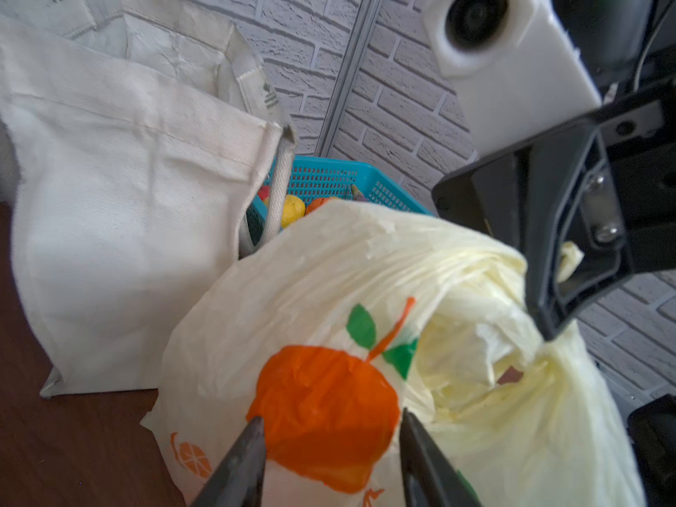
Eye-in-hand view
Query: What's the distance from my viewpoint to the cream canvas tote located at <124, 197>? No need to be exact.
Result: The z-distance from the camera to the cream canvas tote located at <124, 197> is 7 inches.
Query: Depth reading at pixel <360, 107>? No need to be exact.
Result: The estimated depth of pixel <360, 107> from the camera is 30 inches.
Query: What distance is pixel <532, 160> from the camera at? No need to be exact.
Result: From where the picture was taken, pixel <532, 160> is about 5 inches away.
Query: So how far is pixel <360, 107> from pixel <627, 22>? No need to be exact.
Result: The segment joining pixel <360, 107> and pixel <627, 22> has a length of 27 inches.
Query: Depth estimate for pixel <627, 22>, please. No need to be exact.
Result: The camera is separated from pixel <627, 22> by 5 inches.
Query: Can you tell how far pixel <50, 398> is from the camera? No need to be exact.
Result: Pixel <50, 398> is at a depth of 9 inches.
Query: Please report the distance between the lens and pixel <227, 128>. No need to be exact.
Result: Relative to the camera, pixel <227, 128> sits at a depth of 6 inches.
Query: What's the straight distance from pixel <532, 160> over to the cream canvas tote located at <124, 197>? No need to be exact.
Result: The estimated distance from the cream canvas tote located at <124, 197> to pixel <532, 160> is 8 inches.
